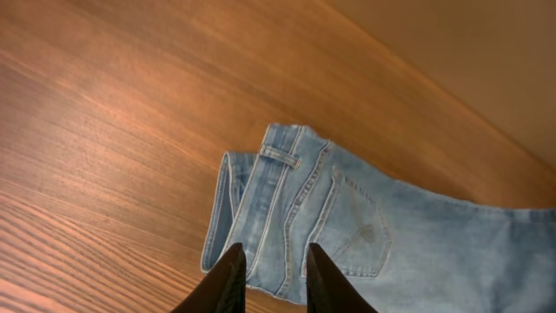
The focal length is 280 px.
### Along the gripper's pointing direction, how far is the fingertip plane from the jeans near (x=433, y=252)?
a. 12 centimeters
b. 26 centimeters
b

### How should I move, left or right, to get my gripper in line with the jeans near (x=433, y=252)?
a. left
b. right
b

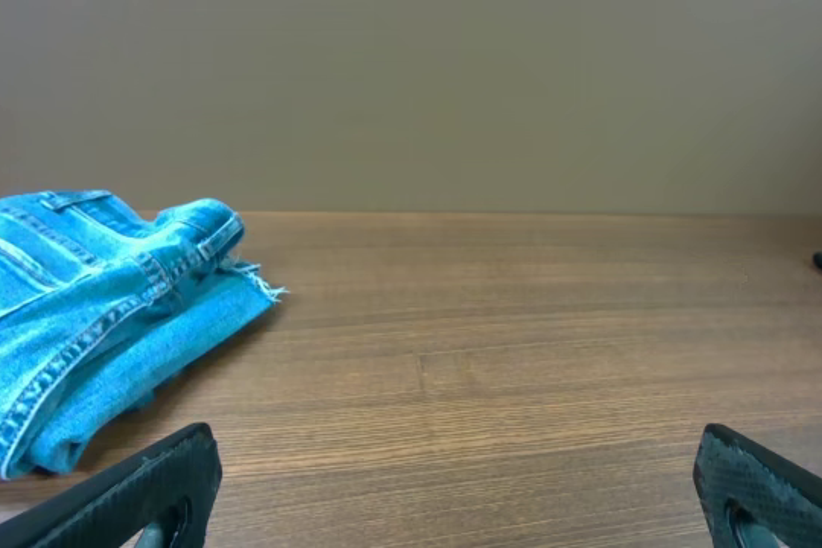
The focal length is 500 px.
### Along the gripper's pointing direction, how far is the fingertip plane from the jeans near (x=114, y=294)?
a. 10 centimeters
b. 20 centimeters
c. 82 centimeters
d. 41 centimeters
b

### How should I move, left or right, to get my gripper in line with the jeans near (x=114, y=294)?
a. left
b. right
a

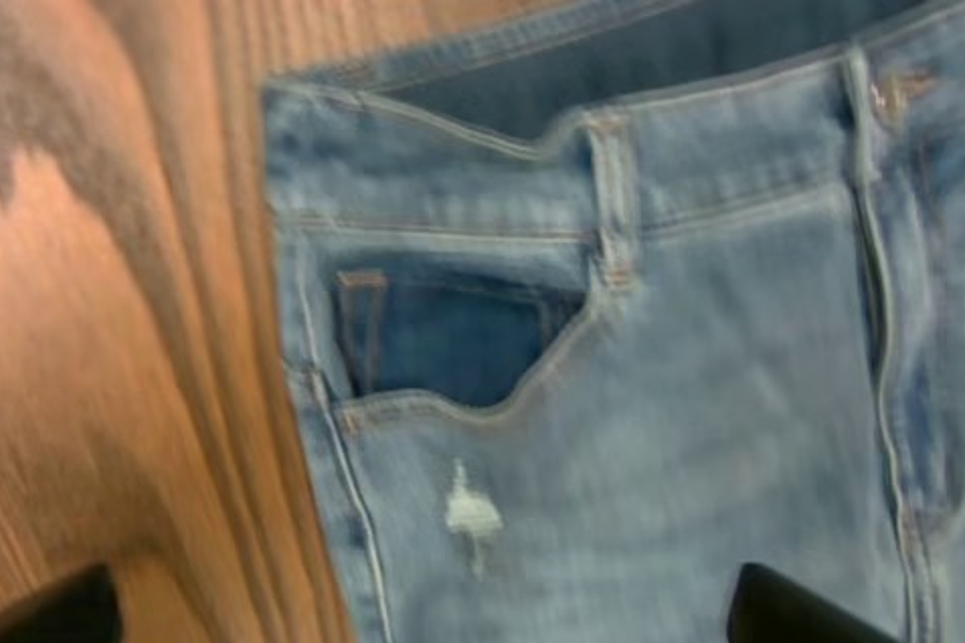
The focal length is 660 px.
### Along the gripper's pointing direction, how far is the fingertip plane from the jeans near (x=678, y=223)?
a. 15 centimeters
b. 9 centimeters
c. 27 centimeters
a

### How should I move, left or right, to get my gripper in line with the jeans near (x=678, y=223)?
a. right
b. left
a

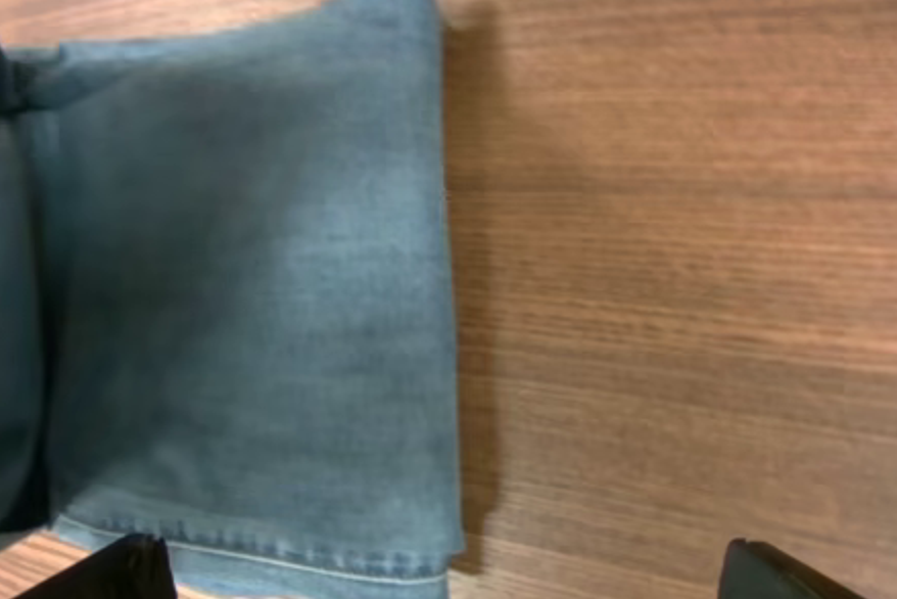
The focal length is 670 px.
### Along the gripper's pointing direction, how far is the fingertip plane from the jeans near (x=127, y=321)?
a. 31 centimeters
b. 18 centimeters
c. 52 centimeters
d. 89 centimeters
b

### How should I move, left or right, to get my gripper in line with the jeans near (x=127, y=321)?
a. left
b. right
a

